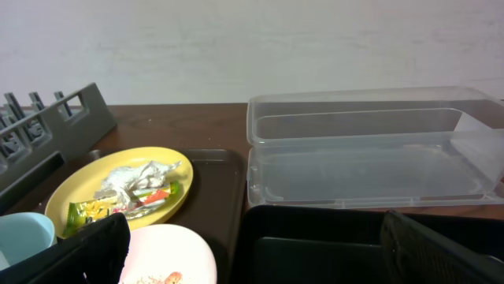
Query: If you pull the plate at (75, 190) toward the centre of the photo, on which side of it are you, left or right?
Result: right
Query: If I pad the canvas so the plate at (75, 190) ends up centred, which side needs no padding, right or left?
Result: right
